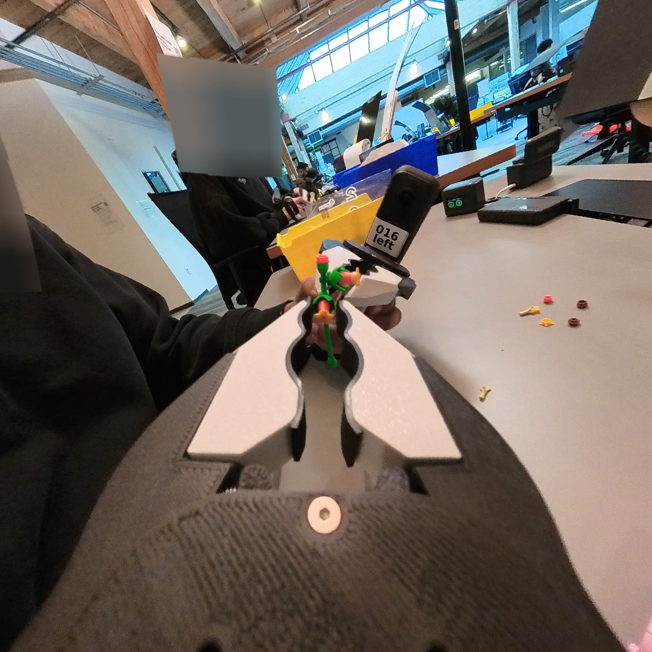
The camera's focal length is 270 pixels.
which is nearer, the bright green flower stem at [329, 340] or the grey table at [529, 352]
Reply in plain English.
The bright green flower stem is closest.
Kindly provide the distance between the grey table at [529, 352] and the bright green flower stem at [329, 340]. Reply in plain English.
Roughly 18.7 cm.
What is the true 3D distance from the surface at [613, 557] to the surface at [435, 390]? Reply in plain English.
That's roughly 13.5 cm.
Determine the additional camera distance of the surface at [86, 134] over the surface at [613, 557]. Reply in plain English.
The surface at [86, 134] is farther by 325.1 cm.
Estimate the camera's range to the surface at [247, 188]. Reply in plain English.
Close to 114.5 cm.
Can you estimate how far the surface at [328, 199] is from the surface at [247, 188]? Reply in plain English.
~72.7 cm
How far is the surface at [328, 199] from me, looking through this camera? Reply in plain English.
Estimated at 57.7 cm.
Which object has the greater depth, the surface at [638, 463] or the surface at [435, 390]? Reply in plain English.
It would be the surface at [638, 463].
